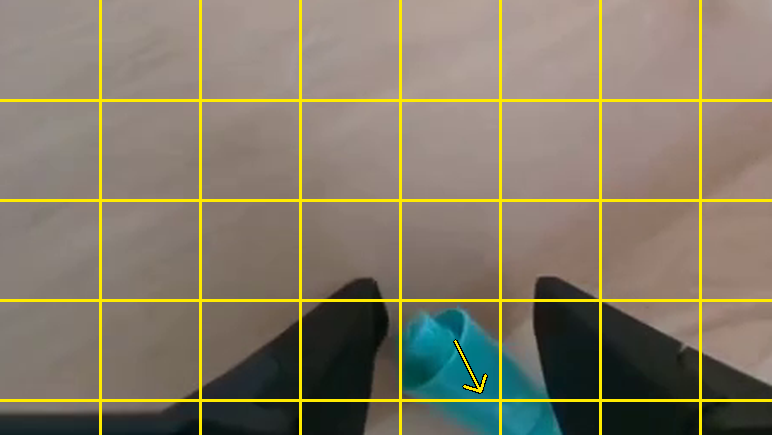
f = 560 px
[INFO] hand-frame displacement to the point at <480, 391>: 3 mm right / 10 mm down / 13 mm back
